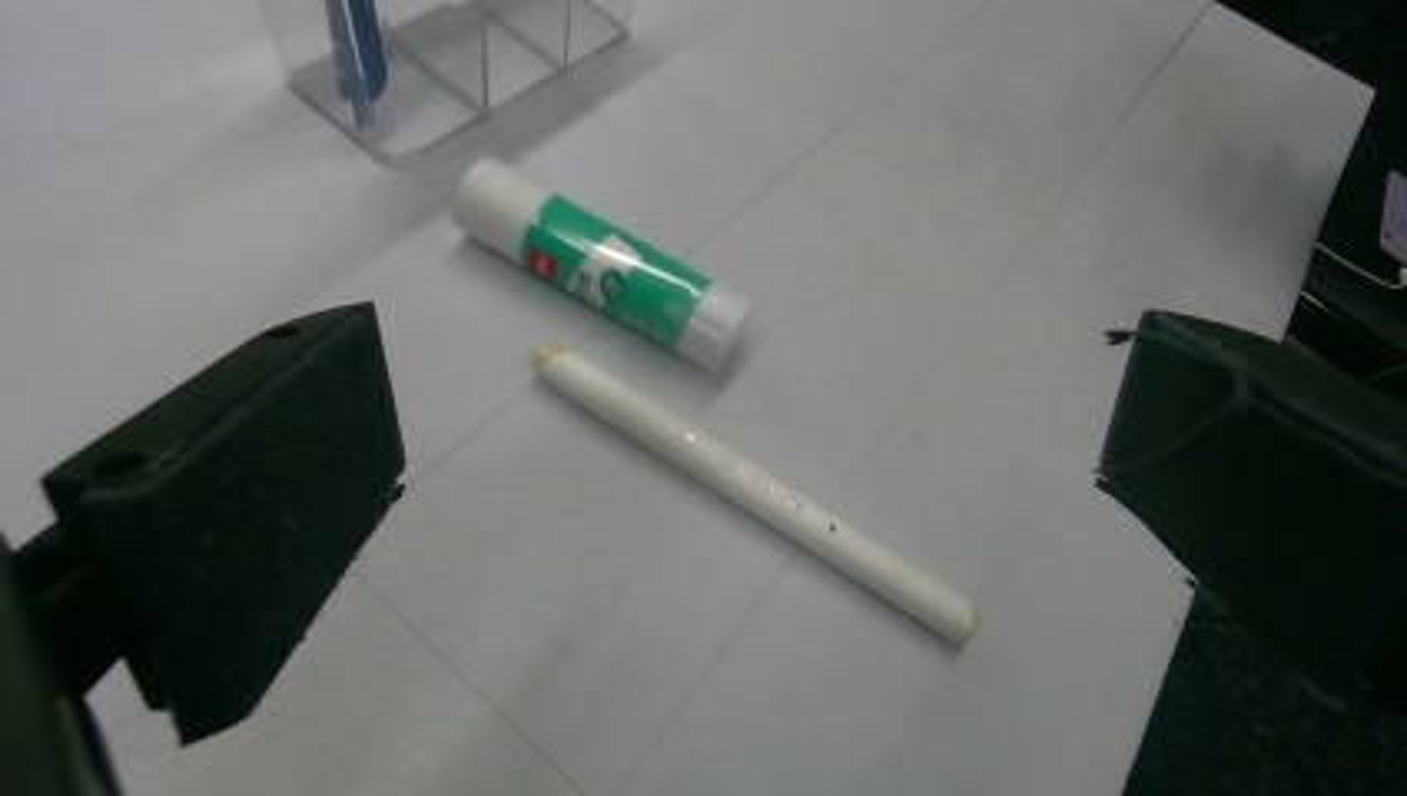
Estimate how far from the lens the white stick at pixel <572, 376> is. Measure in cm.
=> 21.1 cm.
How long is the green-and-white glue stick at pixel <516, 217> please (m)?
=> 0.096 m.
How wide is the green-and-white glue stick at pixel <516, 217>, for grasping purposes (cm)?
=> 2.4 cm.
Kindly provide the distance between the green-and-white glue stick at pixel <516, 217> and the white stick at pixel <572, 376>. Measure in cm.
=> 5.3 cm.
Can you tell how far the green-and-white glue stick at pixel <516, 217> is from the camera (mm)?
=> 219 mm.
